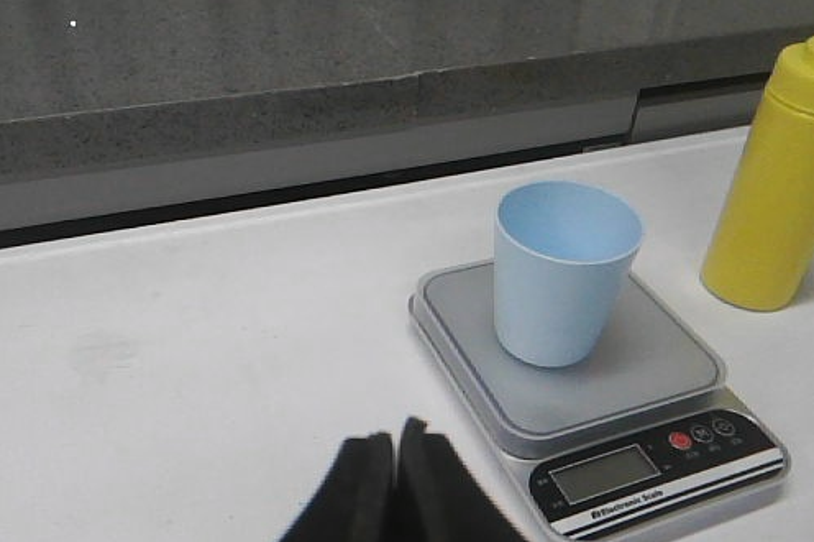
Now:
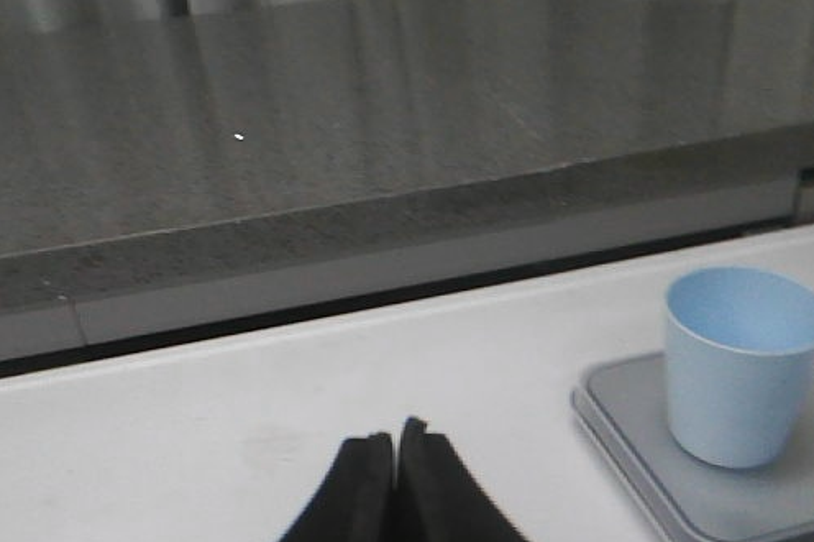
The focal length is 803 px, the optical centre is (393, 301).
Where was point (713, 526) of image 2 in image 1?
[526, 419]
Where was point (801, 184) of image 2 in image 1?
[639, 104]
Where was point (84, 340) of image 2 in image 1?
out of view
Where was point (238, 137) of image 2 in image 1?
[73, 24]
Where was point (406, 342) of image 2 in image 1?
[252, 248]
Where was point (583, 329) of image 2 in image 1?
[427, 238]
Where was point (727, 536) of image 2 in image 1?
[538, 428]
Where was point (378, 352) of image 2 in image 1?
[222, 258]
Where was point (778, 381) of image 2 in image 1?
[588, 287]
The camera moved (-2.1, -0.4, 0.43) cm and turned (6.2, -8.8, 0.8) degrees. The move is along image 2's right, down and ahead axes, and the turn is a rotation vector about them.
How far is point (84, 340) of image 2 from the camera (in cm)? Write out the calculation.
Same point in image 1: out of view, so can't triangulate
Depth by eye ~ 59.5 cm
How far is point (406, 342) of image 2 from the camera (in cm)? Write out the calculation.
Same point in image 1: (252, 248)
Lens distortion: small
Without the rotation = (252, 248) rotated by (-6.2, 8.8, -0.8) degrees = (377, 336)
Shift in x = 377 - 406 = -29 px
Pixels from centre = 377 - 393 = -16 px
Depth = (focal length * move right - pixels from centre * move ahead) / shift = (803 * (-2.1) - (-16) * 0.43) / (-29) = (-1686.3 - (-6.88)) / (-29) = -1679.42 / (-29) = 57.9 cm
